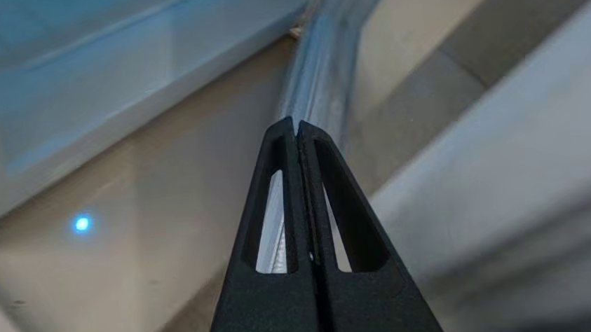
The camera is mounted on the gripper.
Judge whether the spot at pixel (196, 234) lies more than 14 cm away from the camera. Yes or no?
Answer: yes
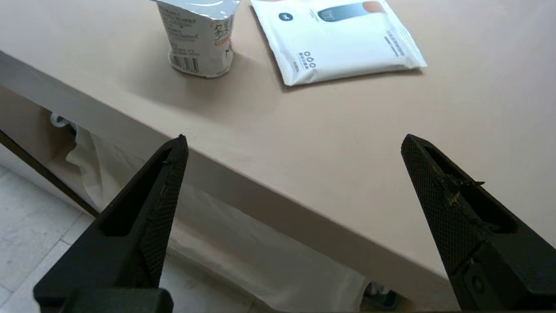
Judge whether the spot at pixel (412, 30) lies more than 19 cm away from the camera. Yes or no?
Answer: yes
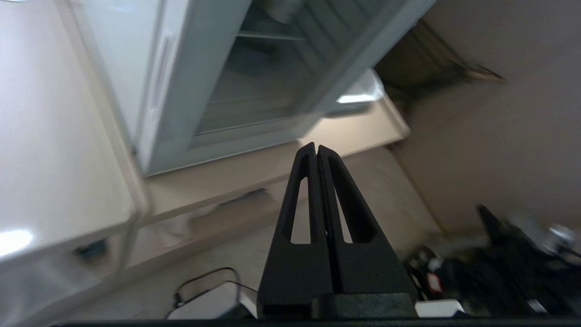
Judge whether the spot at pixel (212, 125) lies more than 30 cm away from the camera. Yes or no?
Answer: yes
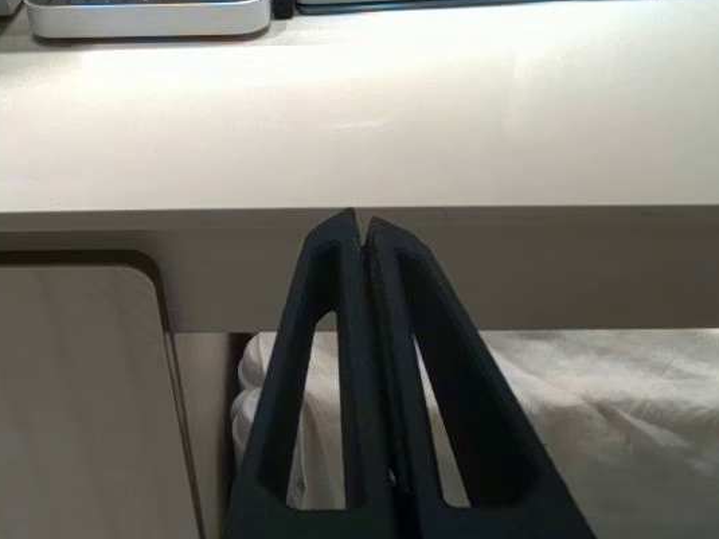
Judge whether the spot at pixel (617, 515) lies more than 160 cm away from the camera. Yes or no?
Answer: no
